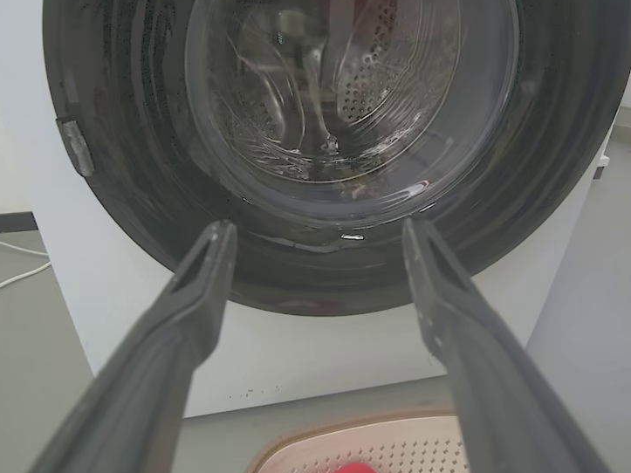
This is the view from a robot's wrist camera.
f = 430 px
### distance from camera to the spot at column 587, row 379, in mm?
Maybe 668 millimeters.

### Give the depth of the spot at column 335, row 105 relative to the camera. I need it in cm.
Its depth is about 43.9 centimeters.

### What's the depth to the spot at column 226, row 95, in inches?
I'd estimate 15.6 inches.

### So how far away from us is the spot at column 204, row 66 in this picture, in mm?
It's roughly 366 millimeters from the lens.

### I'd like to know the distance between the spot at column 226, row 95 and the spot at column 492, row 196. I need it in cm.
It comes to 29.1 centimeters.

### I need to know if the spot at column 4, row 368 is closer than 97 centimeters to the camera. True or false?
true

